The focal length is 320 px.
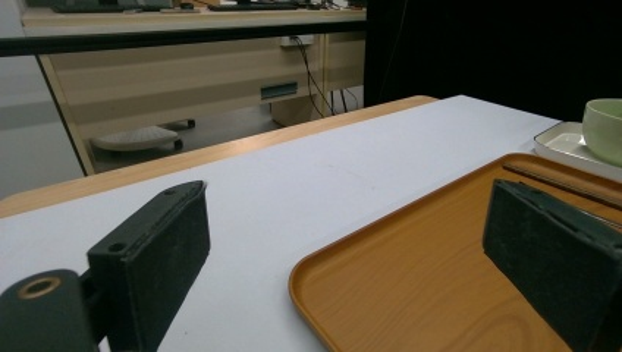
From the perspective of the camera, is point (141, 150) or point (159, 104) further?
point (141, 150)

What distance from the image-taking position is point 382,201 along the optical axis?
340mm

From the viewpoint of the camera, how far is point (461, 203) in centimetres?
33.4

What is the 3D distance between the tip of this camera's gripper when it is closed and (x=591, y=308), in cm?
7.1

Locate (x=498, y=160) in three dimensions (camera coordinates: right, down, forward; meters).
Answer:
(0.235, -0.019, 0.399)

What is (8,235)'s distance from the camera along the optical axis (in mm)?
289

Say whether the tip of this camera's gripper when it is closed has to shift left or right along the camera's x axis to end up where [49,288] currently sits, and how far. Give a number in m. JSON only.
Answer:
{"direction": "left", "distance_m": 0.053}

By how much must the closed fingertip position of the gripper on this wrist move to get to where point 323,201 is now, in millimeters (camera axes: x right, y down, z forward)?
(3, 20, 226)

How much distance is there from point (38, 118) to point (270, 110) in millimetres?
1379

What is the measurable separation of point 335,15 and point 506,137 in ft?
3.633

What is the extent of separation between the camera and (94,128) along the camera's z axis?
1210 mm

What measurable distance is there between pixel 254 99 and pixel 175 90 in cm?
36.4

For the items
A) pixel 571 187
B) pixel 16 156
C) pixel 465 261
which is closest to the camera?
pixel 465 261

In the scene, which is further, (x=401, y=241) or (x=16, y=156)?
(x=16, y=156)

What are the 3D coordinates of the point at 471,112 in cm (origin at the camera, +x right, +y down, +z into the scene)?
(30.3, -12.1, 60.0)

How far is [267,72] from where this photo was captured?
4.914 ft

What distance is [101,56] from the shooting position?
43.81 inches

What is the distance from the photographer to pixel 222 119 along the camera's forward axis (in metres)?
2.266

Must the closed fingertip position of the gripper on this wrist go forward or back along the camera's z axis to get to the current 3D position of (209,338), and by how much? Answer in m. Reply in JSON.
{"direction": "forward", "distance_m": 0.091}

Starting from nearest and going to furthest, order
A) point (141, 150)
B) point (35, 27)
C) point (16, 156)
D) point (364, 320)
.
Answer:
point (364, 320) < point (35, 27) < point (16, 156) < point (141, 150)

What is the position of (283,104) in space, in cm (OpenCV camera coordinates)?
(-18.2, -46.1, 206.7)

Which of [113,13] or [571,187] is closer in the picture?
[571,187]

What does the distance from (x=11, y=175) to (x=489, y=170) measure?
1.427m

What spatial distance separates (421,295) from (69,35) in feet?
3.416

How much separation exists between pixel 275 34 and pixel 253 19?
5.12 inches

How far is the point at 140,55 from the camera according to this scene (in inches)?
46.22

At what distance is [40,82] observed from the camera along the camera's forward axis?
1.031 meters
